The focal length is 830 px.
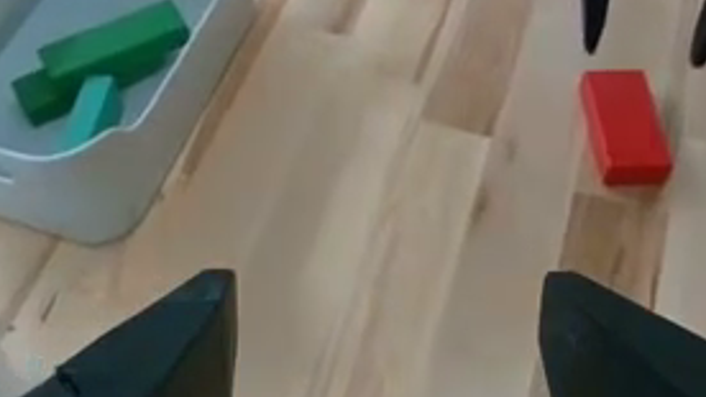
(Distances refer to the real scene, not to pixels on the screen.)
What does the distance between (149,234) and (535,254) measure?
0.592 feet

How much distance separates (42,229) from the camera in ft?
1.278

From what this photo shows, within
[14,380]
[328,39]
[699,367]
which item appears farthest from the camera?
[328,39]

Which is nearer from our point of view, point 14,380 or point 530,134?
point 14,380

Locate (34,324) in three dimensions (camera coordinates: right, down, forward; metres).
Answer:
(-0.142, 0.056, 0.366)

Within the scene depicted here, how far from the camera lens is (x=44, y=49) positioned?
0.417 metres

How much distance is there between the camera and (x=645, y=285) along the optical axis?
0.373 meters

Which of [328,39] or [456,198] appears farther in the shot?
[328,39]

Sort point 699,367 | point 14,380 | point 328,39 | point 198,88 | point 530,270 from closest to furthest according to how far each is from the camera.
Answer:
point 699,367
point 14,380
point 530,270
point 198,88
point 328,39

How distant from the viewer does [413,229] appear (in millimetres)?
391

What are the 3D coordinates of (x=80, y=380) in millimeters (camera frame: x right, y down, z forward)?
(-24, 16, 72)

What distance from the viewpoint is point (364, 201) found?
400 millimetres

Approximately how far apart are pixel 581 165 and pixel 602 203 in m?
0.023

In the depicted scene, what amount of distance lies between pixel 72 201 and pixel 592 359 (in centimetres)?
29.7

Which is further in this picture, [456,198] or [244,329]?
[456,198]

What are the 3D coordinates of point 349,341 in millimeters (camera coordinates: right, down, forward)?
(-2, 62, 361)

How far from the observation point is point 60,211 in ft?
1.187

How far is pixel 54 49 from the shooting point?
1.367 ft

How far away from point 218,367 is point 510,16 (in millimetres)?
409

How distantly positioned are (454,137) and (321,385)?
14.5 cm

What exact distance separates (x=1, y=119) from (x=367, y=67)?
0.639 feet

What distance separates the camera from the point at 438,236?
15.31 inches

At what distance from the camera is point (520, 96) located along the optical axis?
435 millimetres
